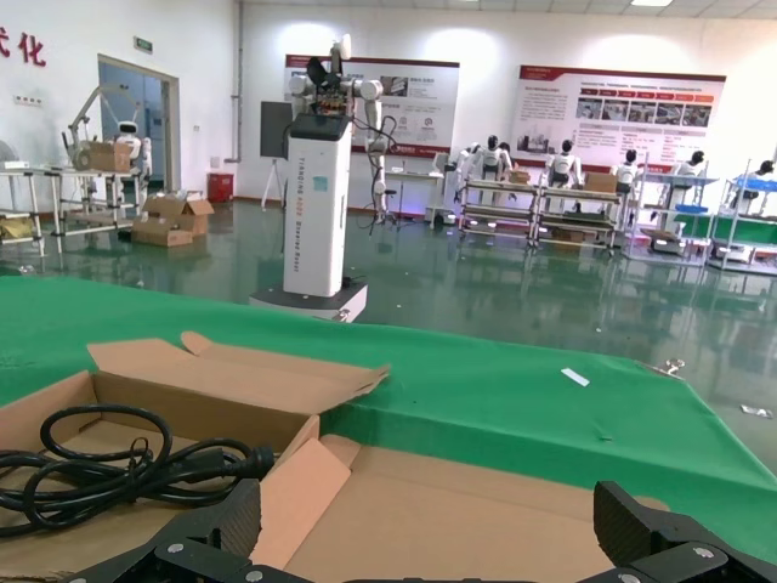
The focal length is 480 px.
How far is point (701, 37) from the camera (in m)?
5.616
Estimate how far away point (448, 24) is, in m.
6.026
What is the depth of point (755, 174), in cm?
521.4
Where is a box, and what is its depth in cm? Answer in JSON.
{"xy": [597, 181], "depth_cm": 575.4}
